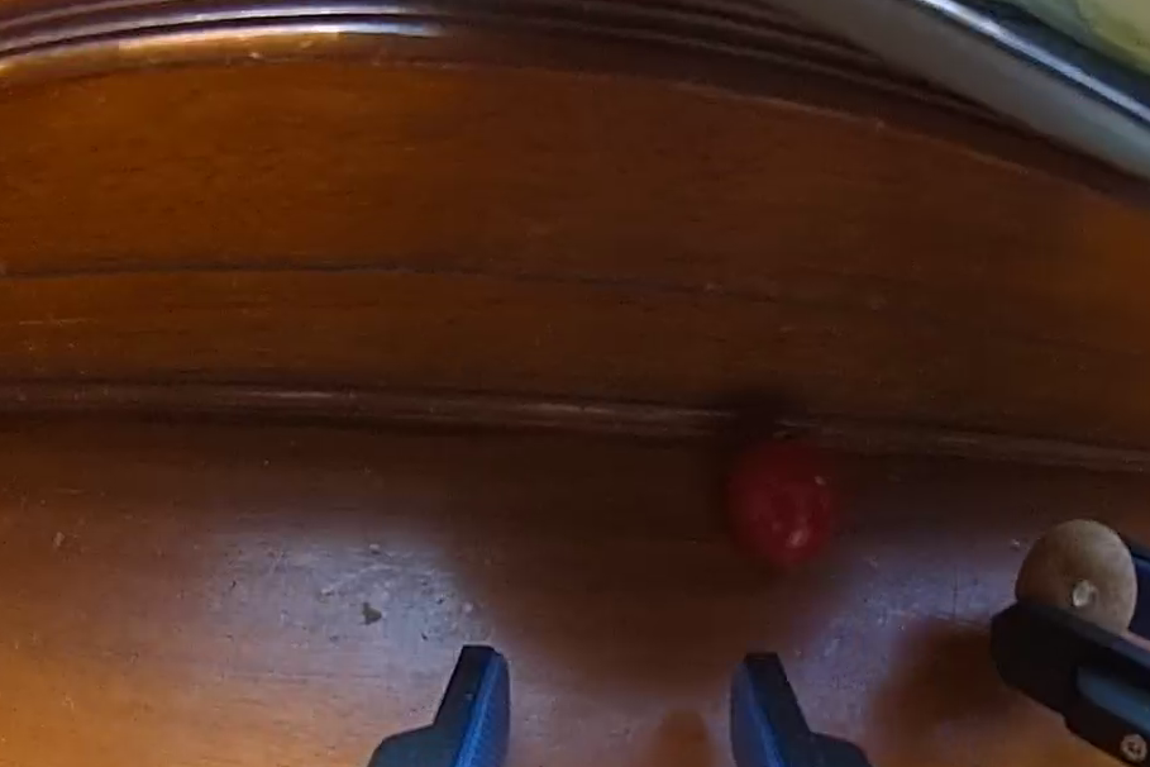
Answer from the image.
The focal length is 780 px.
Which way should the camera turn, right or left, for the plate at (895, 15) to still be visible after whatever is at the centre of the current view has left the frame?
(A) left
(B) right
Answer: B
Suppose a half-photo thumbnail must exclude the small red cherry tomato at (782, 490). Which half, left or right, should it show?
(A) right
(B) left
Answer: B
